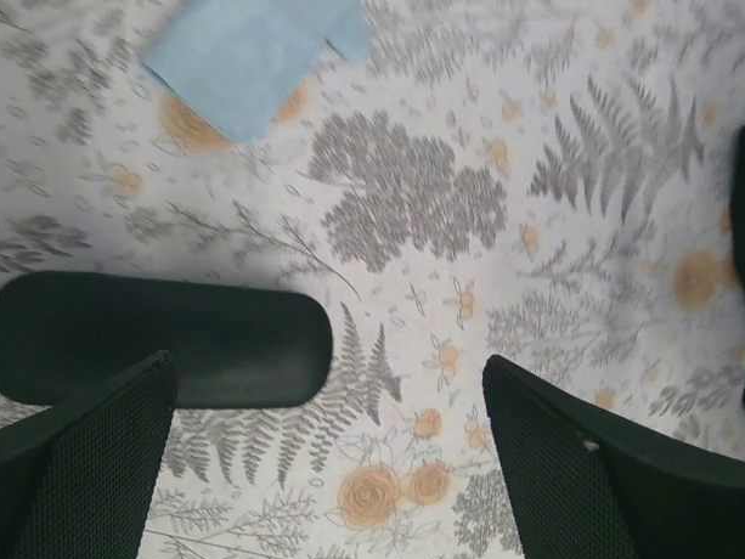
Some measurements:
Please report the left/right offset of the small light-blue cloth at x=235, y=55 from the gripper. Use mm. left 52 mm
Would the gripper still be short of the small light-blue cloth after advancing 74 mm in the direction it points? yep
